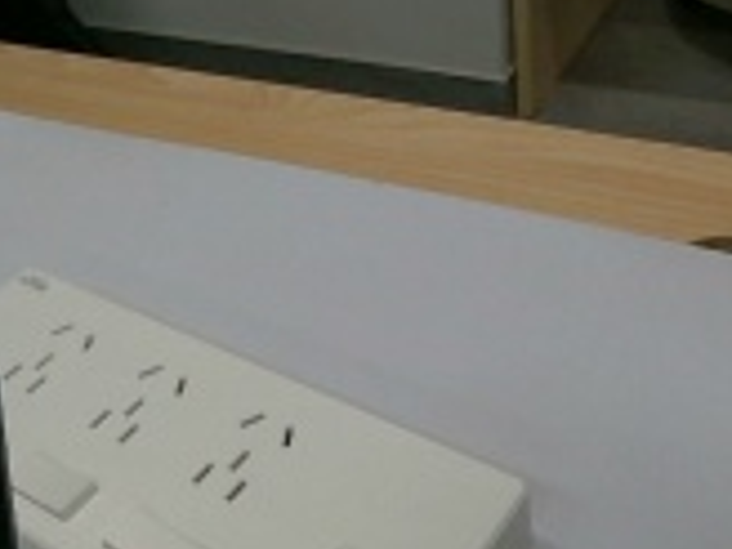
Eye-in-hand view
Operator: Estimate the camera's range to the strip at (247, 493). I need it in cm. Number only. Not visible? Then just say "none".
Robot: 26.9
Operator: Guess how far the surface at (519, 15) is from the lens. I need it in cm. Number only.
Robot: 147.8
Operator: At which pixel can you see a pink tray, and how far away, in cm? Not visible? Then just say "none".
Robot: none
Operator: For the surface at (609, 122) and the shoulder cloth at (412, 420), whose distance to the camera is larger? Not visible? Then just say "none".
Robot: none
